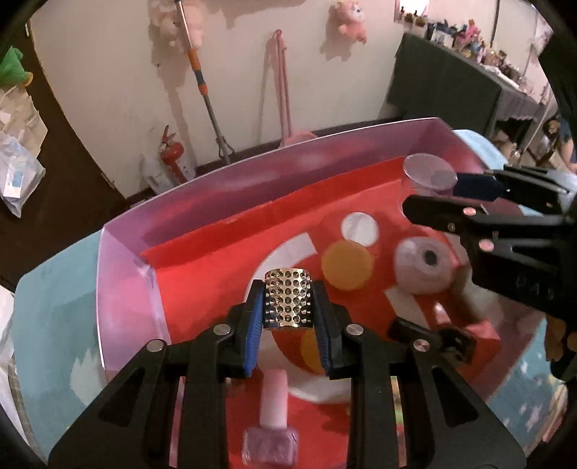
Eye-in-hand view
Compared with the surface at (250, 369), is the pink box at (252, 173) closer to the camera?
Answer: nope
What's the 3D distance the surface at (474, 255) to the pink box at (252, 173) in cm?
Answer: ~14.3 centimeters
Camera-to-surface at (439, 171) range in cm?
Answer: ~11.2 centimeters
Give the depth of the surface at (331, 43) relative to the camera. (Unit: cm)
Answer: ~79.7 centimeters
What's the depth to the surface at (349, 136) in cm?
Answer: ~15.3 centimeters
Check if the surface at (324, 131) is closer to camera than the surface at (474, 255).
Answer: nope
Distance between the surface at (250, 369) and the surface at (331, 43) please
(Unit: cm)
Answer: ~124.3 centimeters
